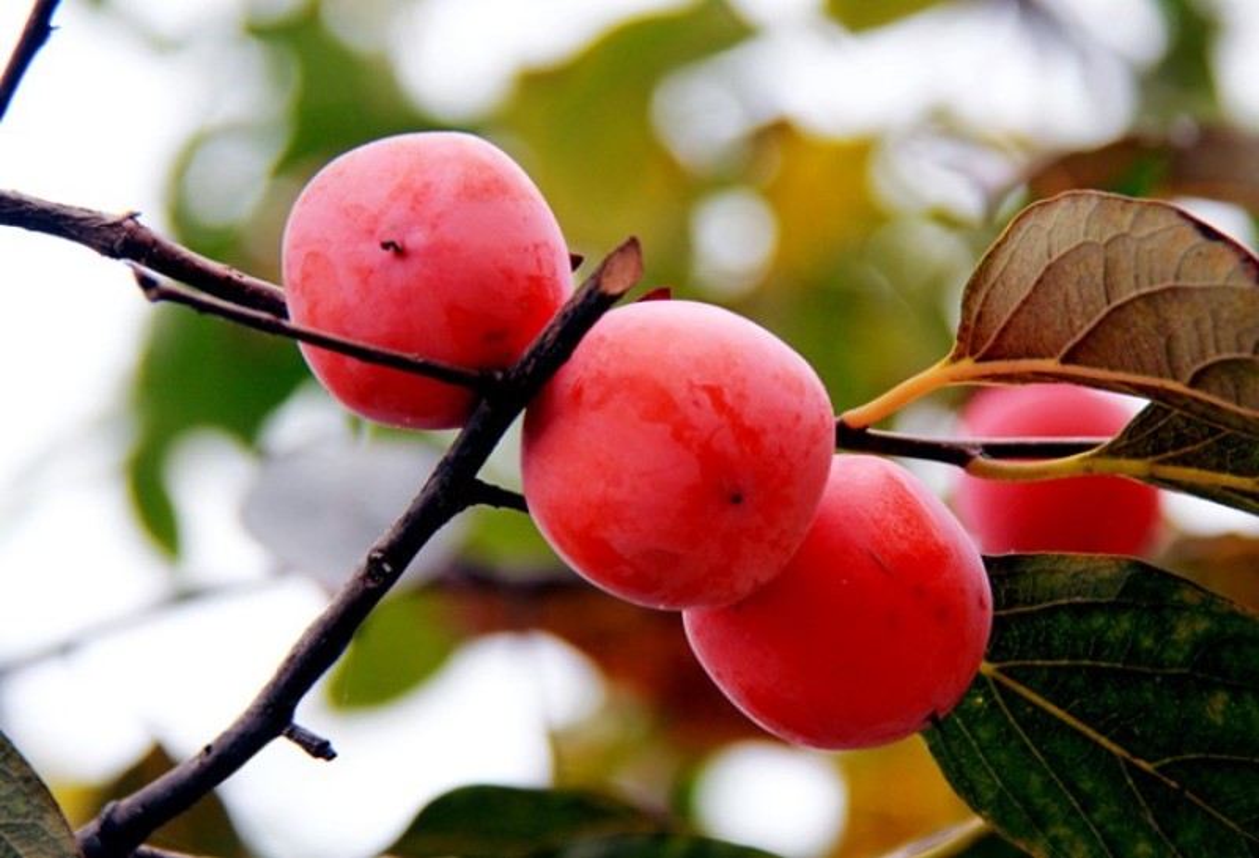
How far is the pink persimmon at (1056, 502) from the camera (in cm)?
166.9
